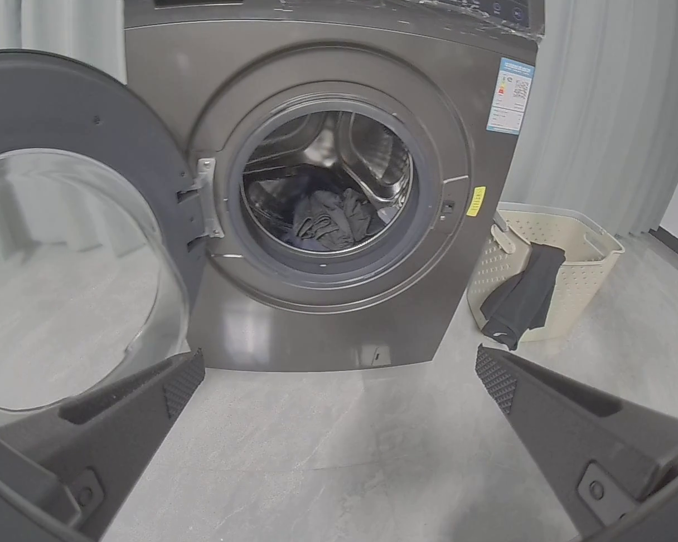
The washing machine at 300,43 appears at a camera distance of 27 cm.
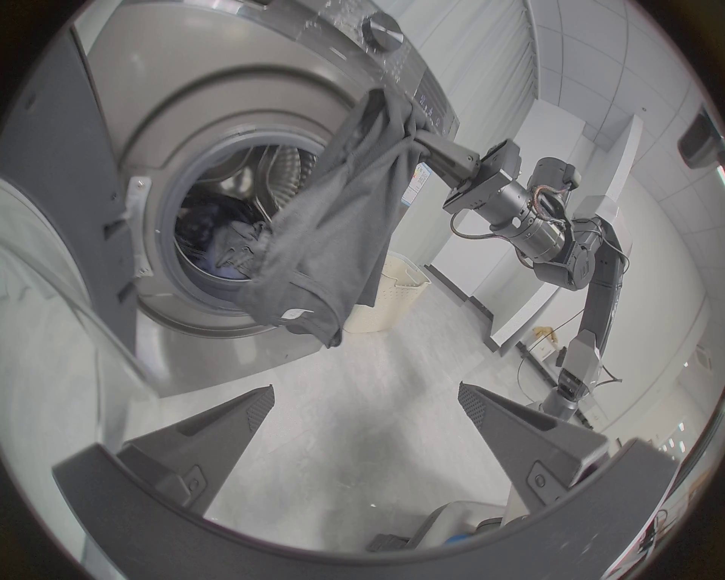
The point at 327,418 appears at a camera distance of 55 cm.
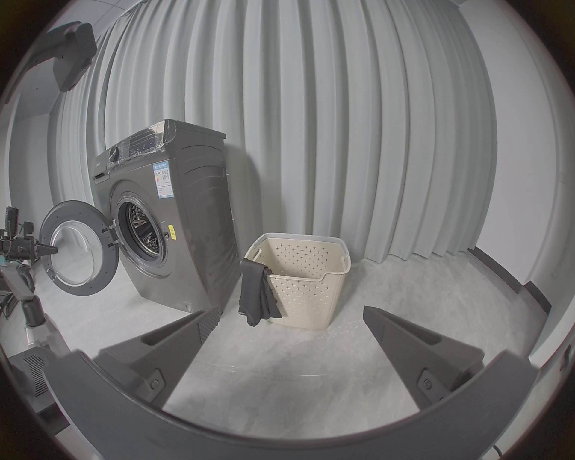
The point at 305,122 appears at a camera distance of 73 cm.
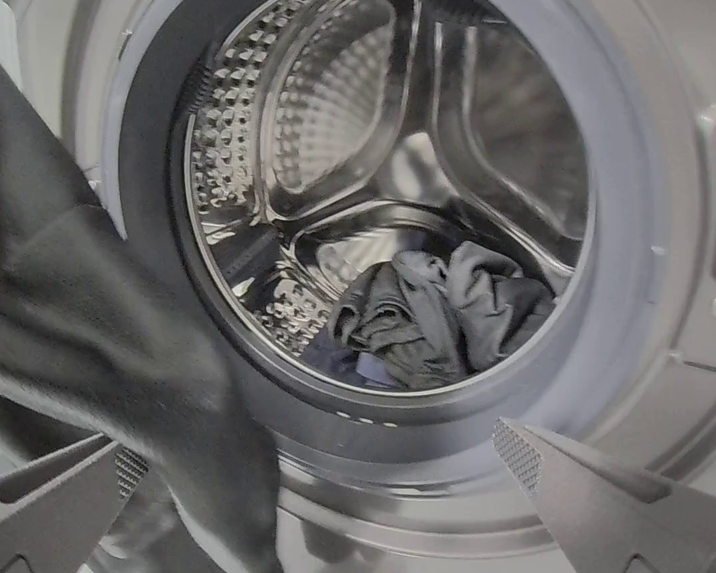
The drum at 441,302 appears at a camera distance of 31 cm.
